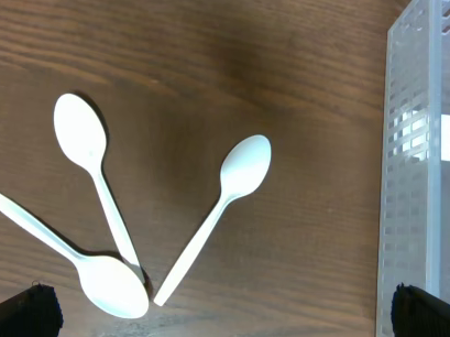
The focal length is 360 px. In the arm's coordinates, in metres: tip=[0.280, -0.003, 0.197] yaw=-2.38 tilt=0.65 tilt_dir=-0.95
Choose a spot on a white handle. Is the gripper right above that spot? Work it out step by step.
White handle: pixel (190, 251)
Spot straight below the gripper: (193, 264)
Offset right in the image: about -0.002 m
Offset up in the image: about 0.012 m
Image right, in the arm's axes = (cos(yaw), sin(yaw)) = (cos(-2.38), sin(-2.38)) = (-0.724, -0.690)
Image up, in the arm's axes = (-sin(yaw), cos(yaw)) = (0.690, -0.724)
Move = offset right * image right + offset up * image up = -0.002 * (-0.724, -0.690) + 0.012 * (0.690, -0.724) = (0.010, -0.007) m
New position = tip + move = (0.280, -0.003) + (0.010, -0.007) = (0.290, -0.010) m
Distance to move = sqrt(0.010^2 + (-0.007)^2) = 0.012 m
Lined up (within 0.02 m)? 0.012 < 0.02, so yes
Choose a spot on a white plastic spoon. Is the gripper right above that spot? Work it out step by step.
White plastic spoon: pixel (247, 162)
Spot straight below the gripper: (193, 264)
Offset right in the image: about 0.045 m
Offset up in the image: about 0.089 m
Image right, in the arm's axes = (cos(yaw), sin(yaw)) = (cos(-2.38), sin(-2.38)) = (-0.724, -0.690)
Image up, in the arm's axes = (-sin(yaw), cos(yaw)) = (0.690, -0.724)
Move = offset right * image right + offset up * image up = 0.045 * (-0.724, -0.690) + 0.089 * (0.690, -0.724) = (0.029, -0.095) m
New position = tip + move = (0.280, -0.003) + (0.029, -0.095) = (0.309, -0.098) m
Distance to move = sqrt(0.029^2 + (-0.095)^2) = 0.099 m
Lined up (within 0.02 m)? 0.099 >= 0.02, so no
